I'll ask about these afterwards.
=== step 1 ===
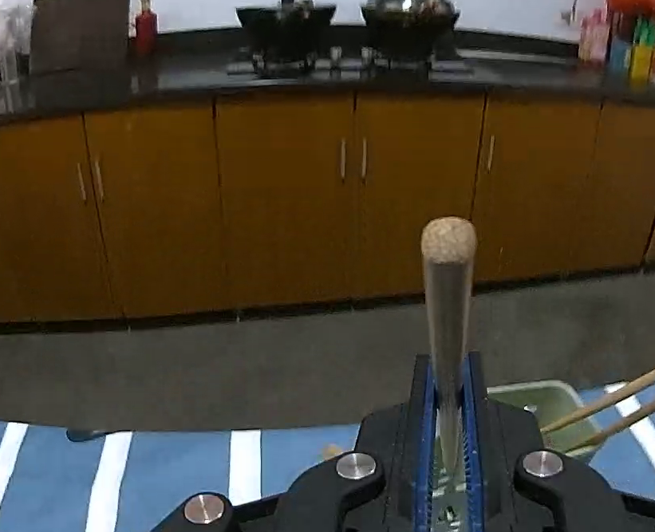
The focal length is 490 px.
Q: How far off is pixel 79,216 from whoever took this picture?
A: Approx. 134 cm
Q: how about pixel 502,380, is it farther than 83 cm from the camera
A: Yes
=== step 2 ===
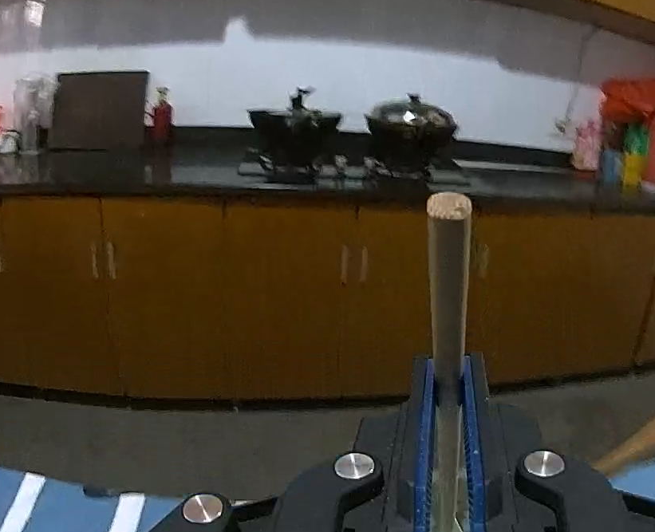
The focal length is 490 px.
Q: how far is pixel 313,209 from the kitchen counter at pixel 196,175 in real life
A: Approx. 37 cm
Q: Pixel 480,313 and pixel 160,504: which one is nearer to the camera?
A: Pixel 160,504
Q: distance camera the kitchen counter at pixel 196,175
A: Approx. 142 cm
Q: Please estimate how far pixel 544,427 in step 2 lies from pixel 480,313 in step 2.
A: Approx. 47 cm
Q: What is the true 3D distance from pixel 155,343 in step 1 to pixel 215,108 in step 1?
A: Approx. 75 cm
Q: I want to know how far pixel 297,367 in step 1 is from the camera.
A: Approx. 143 cm
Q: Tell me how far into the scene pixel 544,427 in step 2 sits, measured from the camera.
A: Approx. 150 cm
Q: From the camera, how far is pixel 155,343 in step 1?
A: Approx. 151 cm
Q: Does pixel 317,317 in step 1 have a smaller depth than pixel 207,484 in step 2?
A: No
